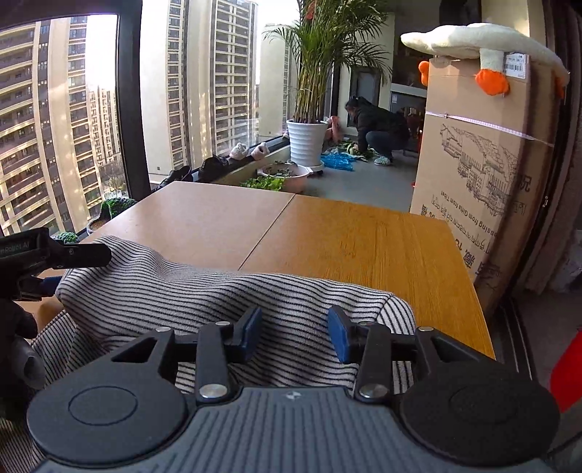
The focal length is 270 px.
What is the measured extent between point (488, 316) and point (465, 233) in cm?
30.2

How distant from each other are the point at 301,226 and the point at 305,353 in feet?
0.815

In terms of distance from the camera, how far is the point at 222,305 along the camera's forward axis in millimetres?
147

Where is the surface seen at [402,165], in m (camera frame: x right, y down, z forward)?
(1.146, -0.863, 2.601)

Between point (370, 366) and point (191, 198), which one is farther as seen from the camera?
point (191, 198)

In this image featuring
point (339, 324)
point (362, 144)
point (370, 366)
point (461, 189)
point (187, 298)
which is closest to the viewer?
point (370, 366)

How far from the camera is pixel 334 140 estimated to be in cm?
314.0

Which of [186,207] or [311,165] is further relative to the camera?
[311,165]

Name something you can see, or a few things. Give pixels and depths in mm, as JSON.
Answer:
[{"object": "striped garment", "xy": [226, 291], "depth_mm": 151}, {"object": "wooden table", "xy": [382, 240], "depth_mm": 345}, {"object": "pink basin", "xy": [289, 181], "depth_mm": 1639}, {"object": "cardboard box", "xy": [484, 164], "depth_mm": 546}]

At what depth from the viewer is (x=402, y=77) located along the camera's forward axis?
3.144 m

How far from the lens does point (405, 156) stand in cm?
293.0

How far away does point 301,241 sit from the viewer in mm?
339

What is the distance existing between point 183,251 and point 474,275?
2.336ft

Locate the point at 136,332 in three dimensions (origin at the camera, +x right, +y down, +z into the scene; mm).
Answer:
(-94, 51, 138)

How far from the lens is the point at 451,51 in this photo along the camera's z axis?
1.571 ft

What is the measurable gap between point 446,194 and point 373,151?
231.9 centimetres

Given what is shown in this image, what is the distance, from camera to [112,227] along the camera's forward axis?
0.354 meters

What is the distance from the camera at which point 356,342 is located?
0.299 ft
